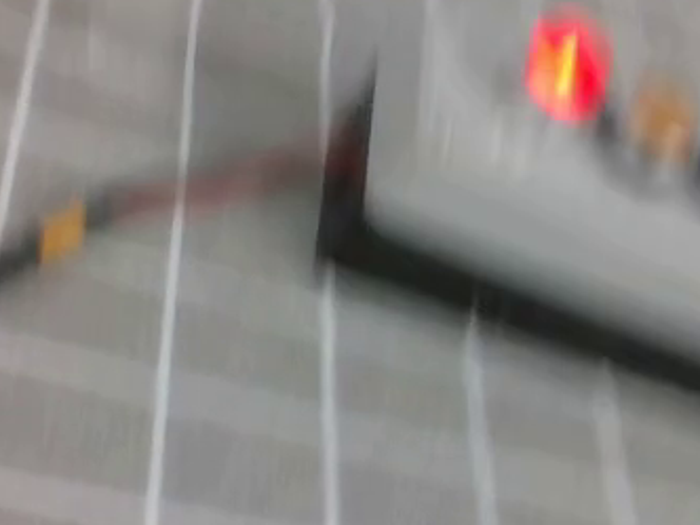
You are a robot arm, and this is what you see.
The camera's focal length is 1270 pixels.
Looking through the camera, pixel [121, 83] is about 38.9 centimetres away.
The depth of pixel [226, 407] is 33.0 centimetres.
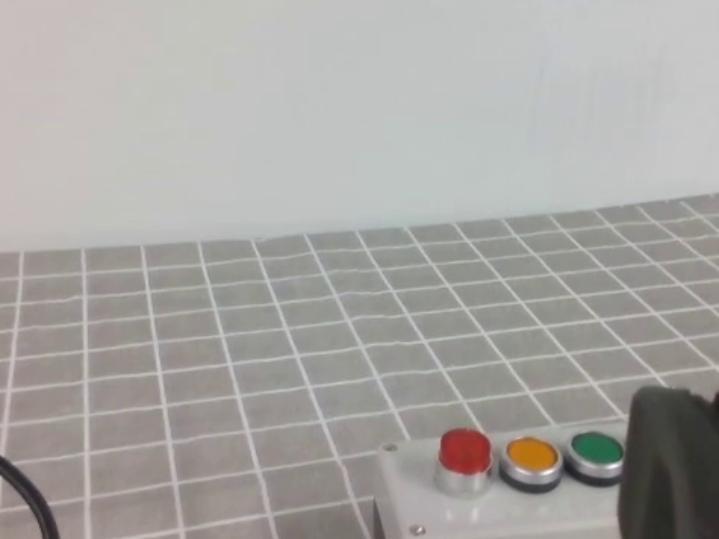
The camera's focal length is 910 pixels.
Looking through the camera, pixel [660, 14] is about 83.4 centimetres away.
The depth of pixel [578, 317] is 70.6 centimetres.
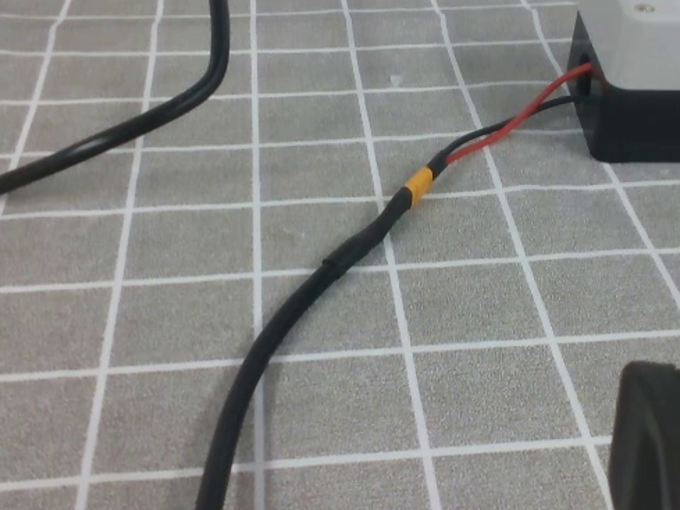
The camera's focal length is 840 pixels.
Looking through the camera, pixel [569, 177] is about 34.1 centimetres away.
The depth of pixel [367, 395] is 26.3 centimetres.
